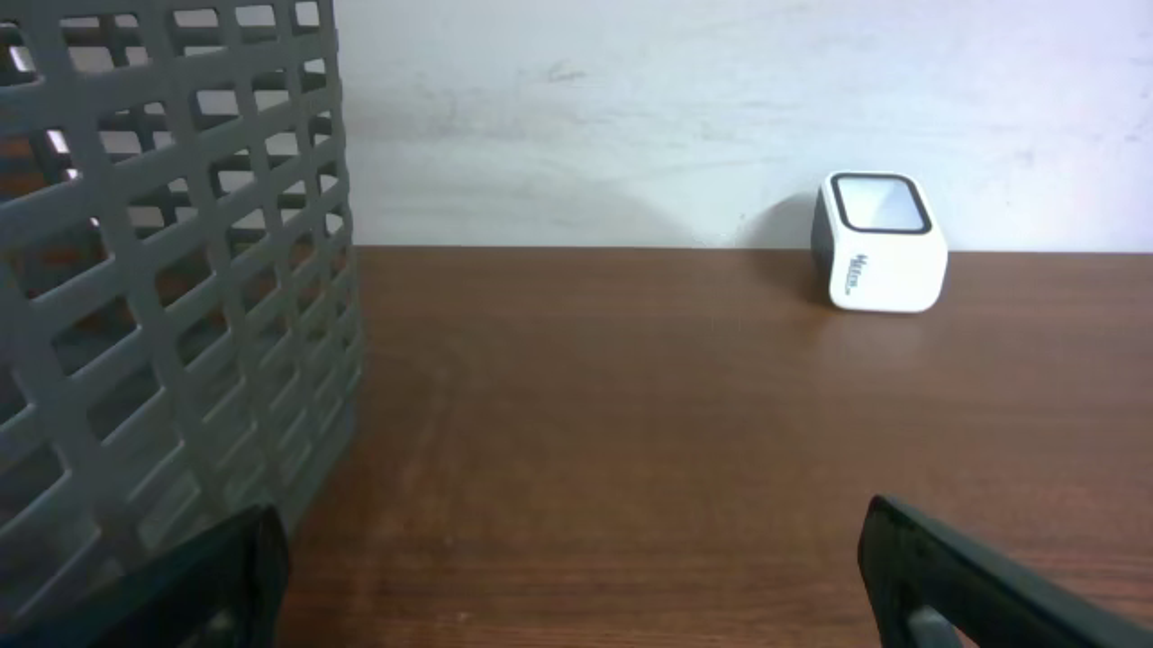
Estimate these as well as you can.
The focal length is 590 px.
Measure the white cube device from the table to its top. It stands 9 centimeters high.
